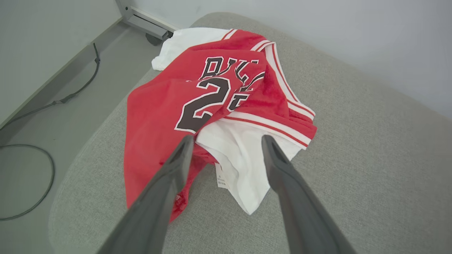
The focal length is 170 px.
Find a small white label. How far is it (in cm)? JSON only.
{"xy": [221, 182], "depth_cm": 20.0}
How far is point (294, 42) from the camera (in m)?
0.334
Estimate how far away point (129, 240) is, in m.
0.052
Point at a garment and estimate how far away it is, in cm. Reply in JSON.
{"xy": [220, 98], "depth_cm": 19.1}
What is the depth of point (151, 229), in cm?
5.9
